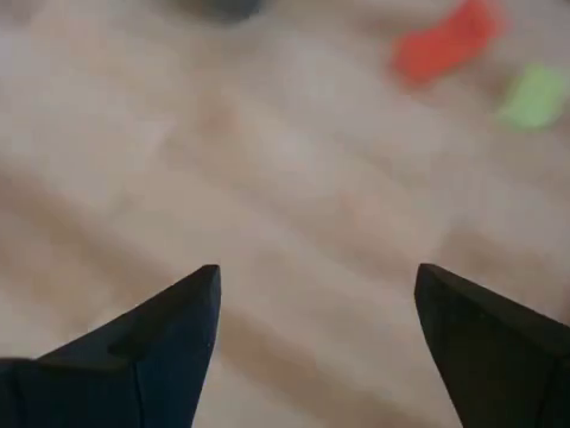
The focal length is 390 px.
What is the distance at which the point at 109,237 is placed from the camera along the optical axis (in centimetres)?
27.9

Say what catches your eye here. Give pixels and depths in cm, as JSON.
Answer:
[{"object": "green block", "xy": [536, 96], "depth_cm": 27.0}, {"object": "red block", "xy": [444, 43], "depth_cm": 26.6}]

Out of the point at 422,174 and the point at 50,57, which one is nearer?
the point at 422,174

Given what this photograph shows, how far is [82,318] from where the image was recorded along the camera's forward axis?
0.905ft

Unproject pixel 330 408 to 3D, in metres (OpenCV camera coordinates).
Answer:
(0.032, 0.134, 0.262)

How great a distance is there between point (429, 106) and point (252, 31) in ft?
0.462

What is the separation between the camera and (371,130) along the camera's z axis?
0.904 feet

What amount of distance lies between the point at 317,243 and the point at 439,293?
18.2cm

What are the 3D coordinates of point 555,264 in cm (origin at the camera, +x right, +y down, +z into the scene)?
(18.6, 3.5, 26.2)

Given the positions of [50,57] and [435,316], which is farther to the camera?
[50,57]

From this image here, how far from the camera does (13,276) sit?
28.1 centimetres

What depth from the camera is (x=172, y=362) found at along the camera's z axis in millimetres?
73

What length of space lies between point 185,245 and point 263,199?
6.5cm

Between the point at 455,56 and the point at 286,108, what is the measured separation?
125 mm

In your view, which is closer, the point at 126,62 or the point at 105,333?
the point at 105,333

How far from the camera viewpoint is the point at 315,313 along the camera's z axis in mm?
268

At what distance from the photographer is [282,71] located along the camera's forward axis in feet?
0.926

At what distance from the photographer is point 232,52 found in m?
0.285
